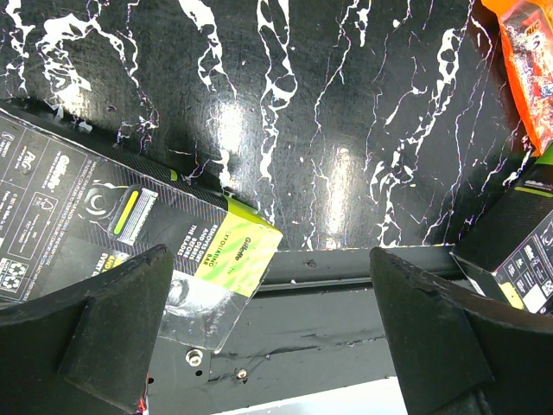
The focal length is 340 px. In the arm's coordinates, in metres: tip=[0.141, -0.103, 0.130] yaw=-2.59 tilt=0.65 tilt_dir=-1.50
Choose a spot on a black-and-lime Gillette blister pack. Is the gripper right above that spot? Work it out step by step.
Black-and-lime Gillette blister pack: at (85, 203)
Where the gripper would land: (234, 206)
Error right in the picture ≈ -0.084 m
Error up in the picture ≈ 0.011 m
Picture right, in the arm's axes = (cos(yaw), sin(yaw)) = (cos(-2.59), sin(-2.59)) = (-0.852, -0.524)
Picture up, in the arm's axes = (-sin(yaw), cos(yaw)) = (0.524, -0.852)
Move = error right × picture right + error up × picture up = -0.084 × (-0.852, -0.524) + 0.011 × (0.524, -0.852) = (0.077, 0.035) m
Goal = tip + move = (0.141, -0.103) + (0.077, 0.035) = (0.218, -0.068) m
Distance to move = √(0.077² + 0.035²) = 0.085 m
Lined up (within 0.02 m)? 0.085 ≥ 0.02, so no
